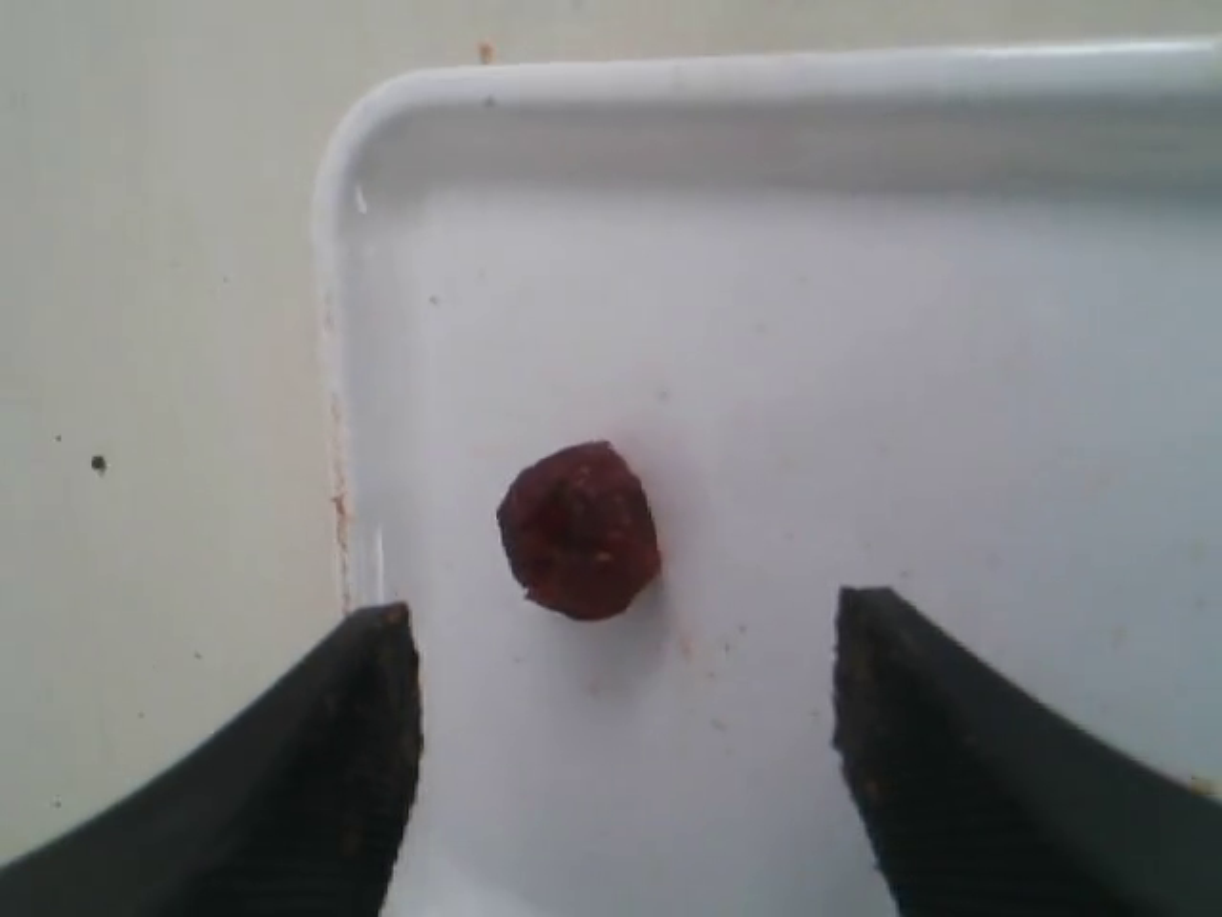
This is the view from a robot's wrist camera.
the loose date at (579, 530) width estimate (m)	0.026
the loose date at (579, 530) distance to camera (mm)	156
